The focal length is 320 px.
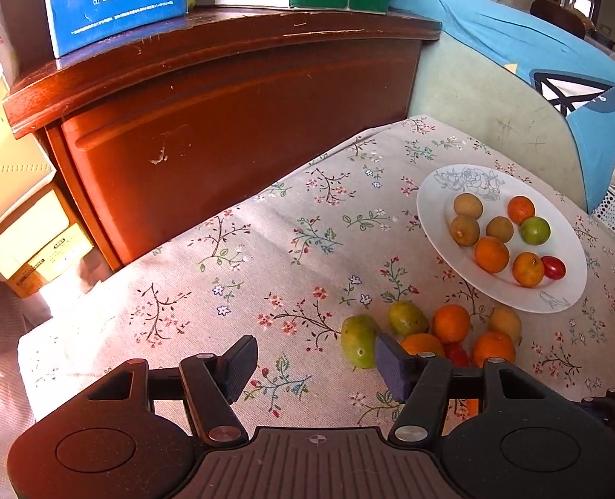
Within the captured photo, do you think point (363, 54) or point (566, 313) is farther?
point (363, 54)

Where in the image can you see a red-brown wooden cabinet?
[232,119]

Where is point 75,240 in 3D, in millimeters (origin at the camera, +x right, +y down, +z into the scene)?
(-293, -15, 324)

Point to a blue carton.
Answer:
(114,4)

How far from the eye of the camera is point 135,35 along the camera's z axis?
0.166 metres

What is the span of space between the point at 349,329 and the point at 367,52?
0.294 m

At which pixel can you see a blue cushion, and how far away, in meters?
(531, 55), 0.270 meters

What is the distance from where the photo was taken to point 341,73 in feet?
0.985

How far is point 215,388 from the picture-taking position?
78 millimetres

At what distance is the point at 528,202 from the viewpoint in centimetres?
27.3

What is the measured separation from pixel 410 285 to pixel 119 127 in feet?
0.814

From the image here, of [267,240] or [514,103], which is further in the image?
[514,103]

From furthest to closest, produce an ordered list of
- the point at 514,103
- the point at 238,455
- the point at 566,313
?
the point at 514,103 > the point at 566,313 > the point at 238,455

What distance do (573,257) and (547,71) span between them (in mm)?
234

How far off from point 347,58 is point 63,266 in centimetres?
41.8

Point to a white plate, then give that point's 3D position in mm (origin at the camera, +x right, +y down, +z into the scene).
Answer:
(574, 277), at (264, 24, 232)

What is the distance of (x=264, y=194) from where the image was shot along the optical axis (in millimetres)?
302

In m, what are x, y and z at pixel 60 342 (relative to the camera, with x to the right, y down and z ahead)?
(-0.194, 0.069, 0.185)

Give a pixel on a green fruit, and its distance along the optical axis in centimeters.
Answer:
(358, 340), 18.7 centimeters

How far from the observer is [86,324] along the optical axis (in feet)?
0.656

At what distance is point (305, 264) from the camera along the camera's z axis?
0.252 metres

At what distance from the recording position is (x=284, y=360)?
19.7 cm
